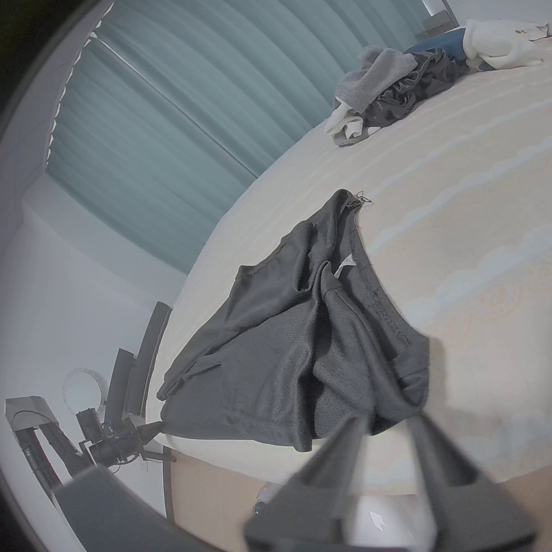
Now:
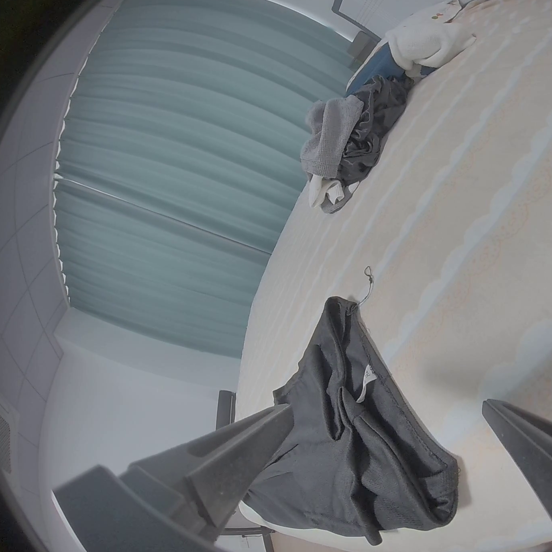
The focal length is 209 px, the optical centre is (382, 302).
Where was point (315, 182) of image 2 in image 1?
[341, 110]
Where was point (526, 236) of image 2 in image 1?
[512, 192]
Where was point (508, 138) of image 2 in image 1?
[526, 132]
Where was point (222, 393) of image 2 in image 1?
[159, 305]
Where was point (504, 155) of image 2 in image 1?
[517, 141]
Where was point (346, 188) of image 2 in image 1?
[365, 128]
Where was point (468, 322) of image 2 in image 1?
[442, 240]
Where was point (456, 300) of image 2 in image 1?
[436, 223]
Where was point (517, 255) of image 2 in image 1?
[501, 202]
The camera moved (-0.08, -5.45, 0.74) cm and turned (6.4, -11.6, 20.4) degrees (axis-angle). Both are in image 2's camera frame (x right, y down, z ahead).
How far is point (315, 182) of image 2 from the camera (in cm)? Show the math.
In image 1: (341, 110)
Lens distortion: too large to triangulate
Estimated depth ~ 32.5 cm
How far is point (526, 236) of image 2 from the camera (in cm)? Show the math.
In image 1: (512, 192)
Lens distortion: too large to triangulate
Estimated depth ~ 10.2 cm
